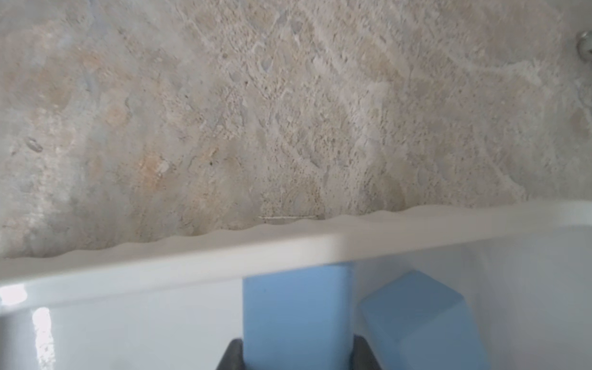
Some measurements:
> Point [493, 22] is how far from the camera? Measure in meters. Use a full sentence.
Relative to the camera, point [493, 22] sits at a depth of 0.152 m.
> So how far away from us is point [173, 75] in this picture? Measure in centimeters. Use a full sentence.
From the lens, point [173, 75] is about 12.4 cm away.
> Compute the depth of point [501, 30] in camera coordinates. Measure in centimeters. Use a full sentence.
Point [501, 30] has a depth from the camera of 15.3 cm.
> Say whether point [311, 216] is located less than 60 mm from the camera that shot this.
No
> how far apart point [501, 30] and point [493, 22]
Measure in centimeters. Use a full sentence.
The Euclidean distance from point [501, 30] to point [493, 22] measures 0.6 cm.
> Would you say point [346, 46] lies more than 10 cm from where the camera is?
Yes
